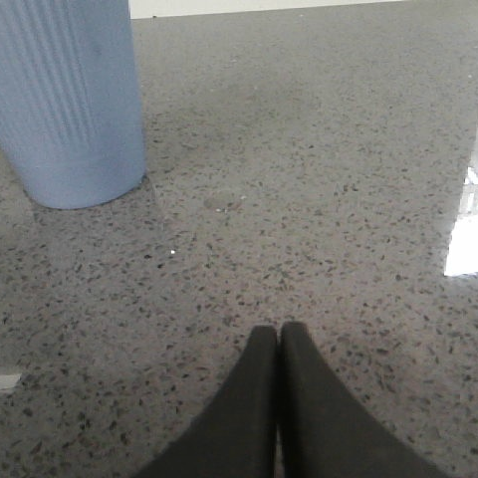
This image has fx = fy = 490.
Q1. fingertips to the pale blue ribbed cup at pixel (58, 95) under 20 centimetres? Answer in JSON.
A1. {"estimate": true}

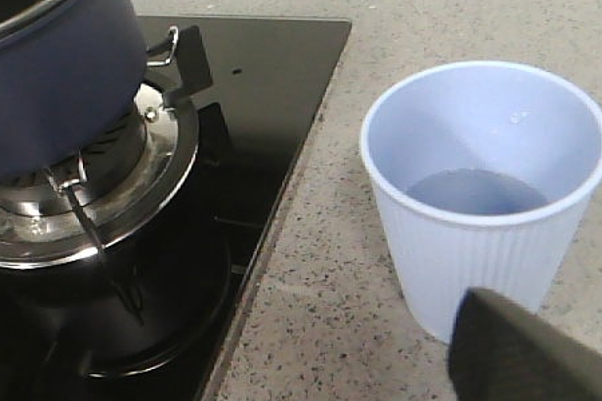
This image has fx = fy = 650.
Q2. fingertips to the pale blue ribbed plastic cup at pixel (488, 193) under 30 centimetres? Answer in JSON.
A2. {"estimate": true}

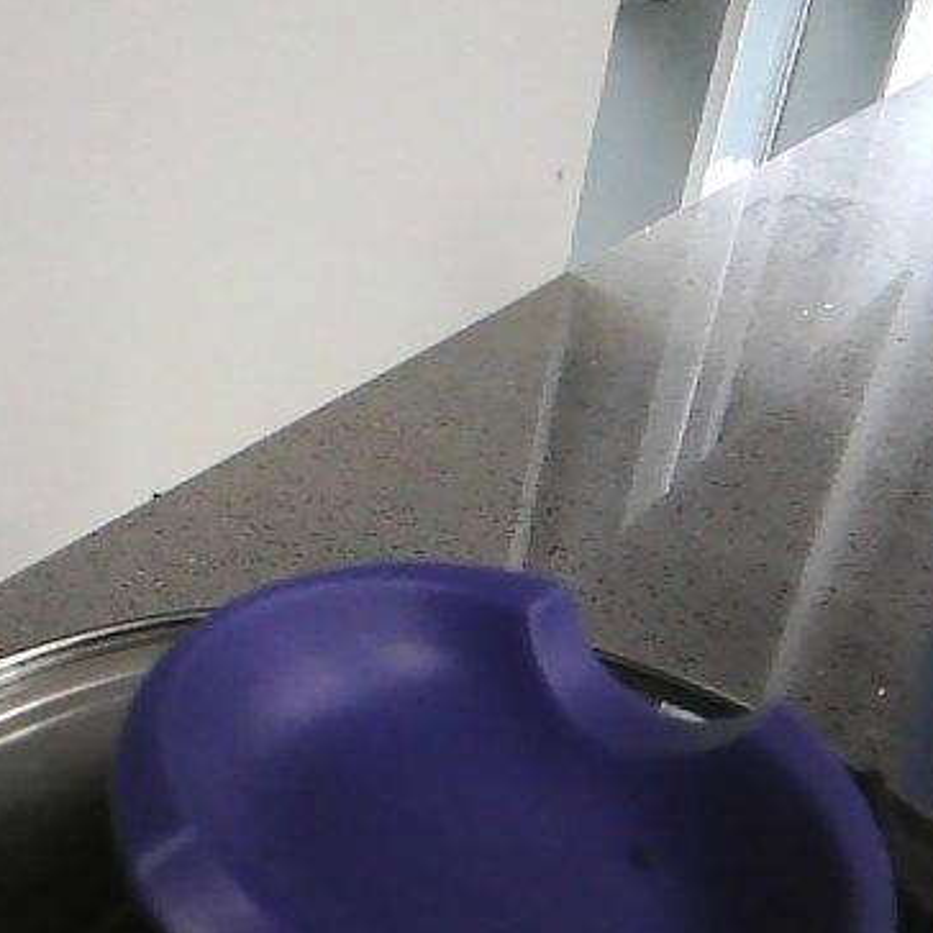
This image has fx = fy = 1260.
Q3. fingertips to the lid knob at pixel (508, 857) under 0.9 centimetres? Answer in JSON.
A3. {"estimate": false}

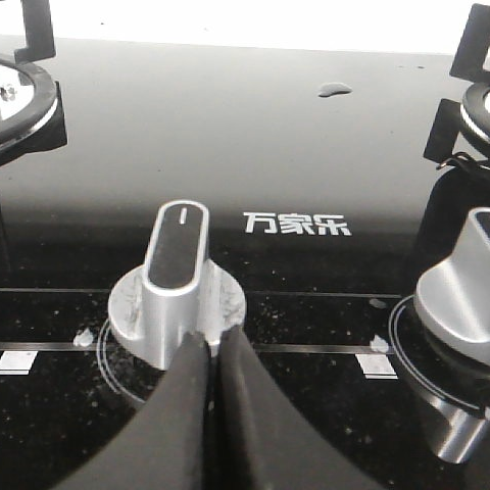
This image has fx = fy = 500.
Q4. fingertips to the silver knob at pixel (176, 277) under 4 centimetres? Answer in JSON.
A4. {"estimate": true}

